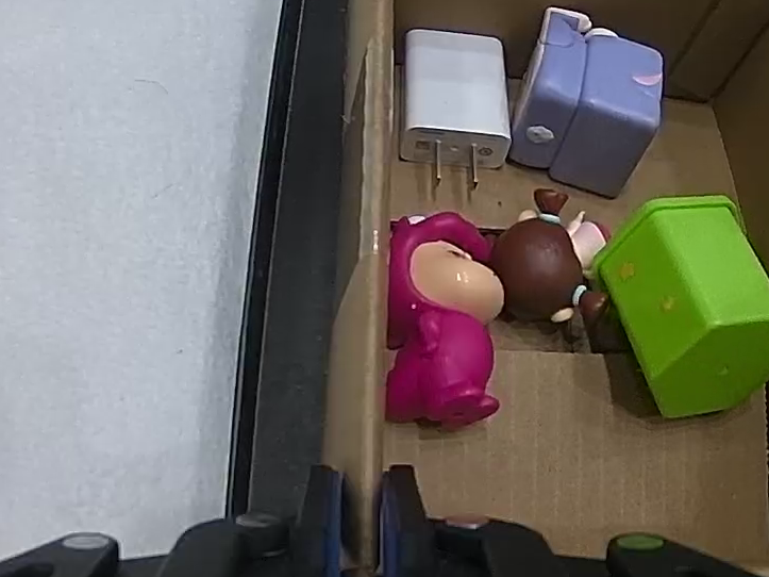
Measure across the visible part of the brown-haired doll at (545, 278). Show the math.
Actual size: about 3.8 cm
Edge pixels: (521, 214), (562, 322)
Size in pixels = sqrt((562 - 521)^2 + (322 - 214)^2) = 116 px
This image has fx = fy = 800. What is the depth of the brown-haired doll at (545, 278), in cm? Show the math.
Depth = focal length * actual size / size in pixels = 800 * 3.8 / 116 = 26.2 cm
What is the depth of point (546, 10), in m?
0.273
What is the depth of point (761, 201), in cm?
27.5
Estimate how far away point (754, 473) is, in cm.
25.0
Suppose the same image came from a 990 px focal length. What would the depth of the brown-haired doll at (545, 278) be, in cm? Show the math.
Depth = focal length * actual size / size in pixels = 990 * 3.8 / 116 = 32.4 cm
